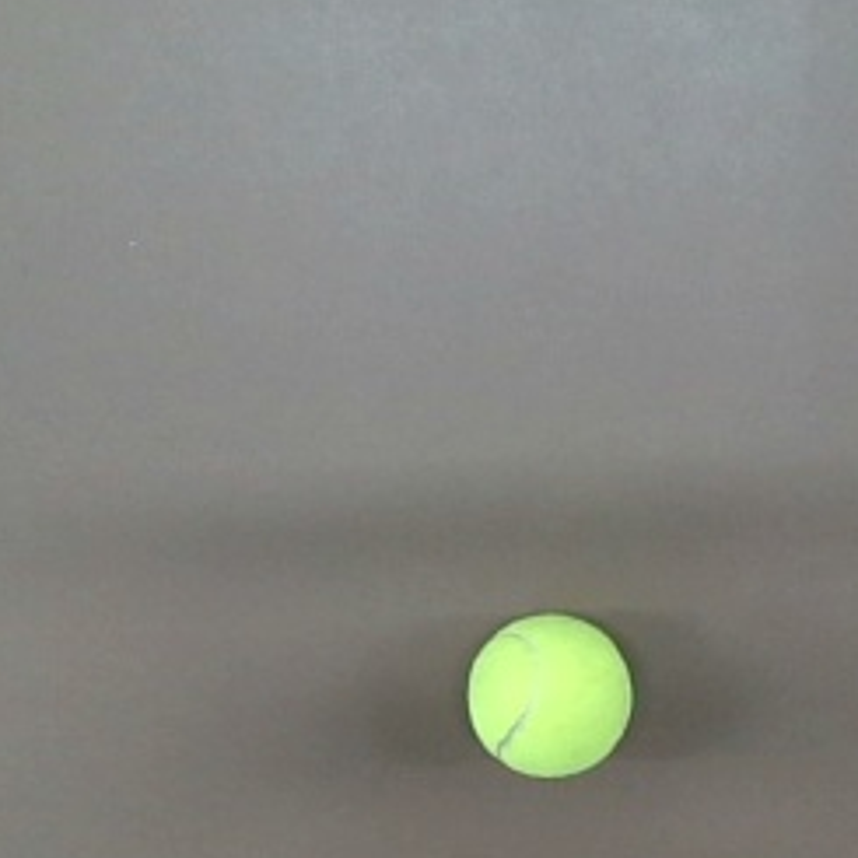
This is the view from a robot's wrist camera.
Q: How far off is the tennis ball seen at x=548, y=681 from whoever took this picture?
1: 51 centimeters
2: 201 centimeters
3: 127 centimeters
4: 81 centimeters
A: 1
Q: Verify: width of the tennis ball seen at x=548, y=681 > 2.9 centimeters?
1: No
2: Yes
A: 2
